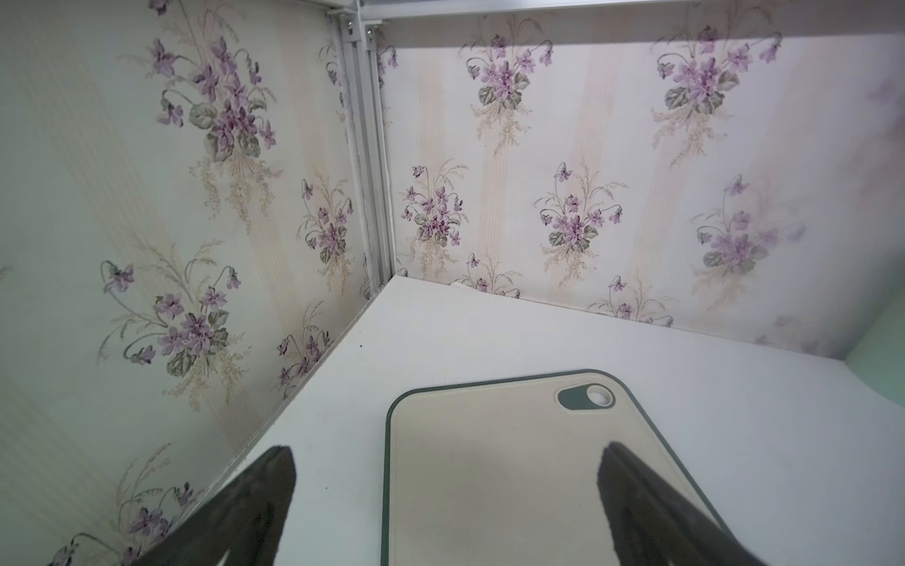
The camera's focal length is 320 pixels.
Distance the end effector must still advance to draw even with the cutting board @ x=495, y=449?
1) 5.9 inches 2) 23.7 inches 3) 2.9 inches 4) 11.8 inches
Answer: 1
sideways move needed to align with the cutting board @ x=495, y=449?
1) 1.8 inches left 2) 1.8 inches right
Answer: 2
